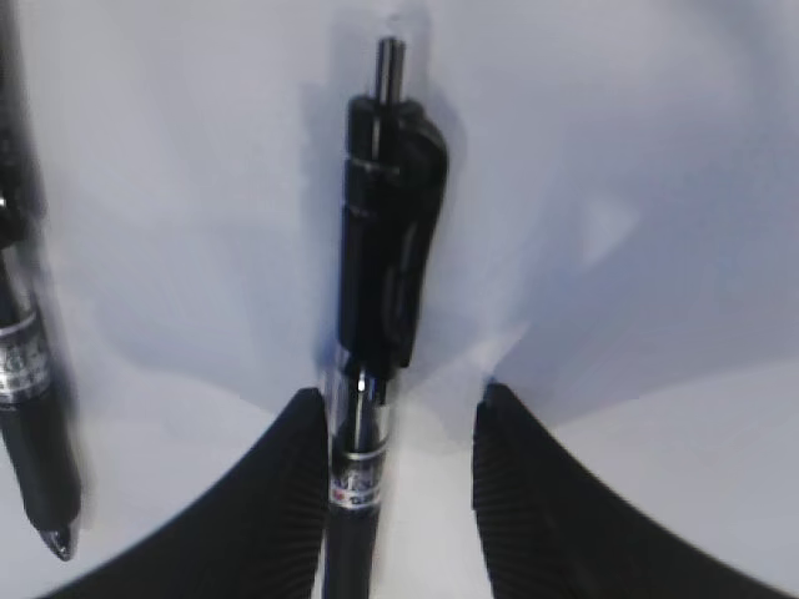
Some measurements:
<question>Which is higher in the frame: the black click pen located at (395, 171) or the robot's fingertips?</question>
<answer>The black click pen located at (395, 171)</answer>
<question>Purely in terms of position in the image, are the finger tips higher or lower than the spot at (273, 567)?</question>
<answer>Higher</answer>
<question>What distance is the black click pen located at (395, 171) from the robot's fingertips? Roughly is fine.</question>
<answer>Approximately 5 cm</answer>
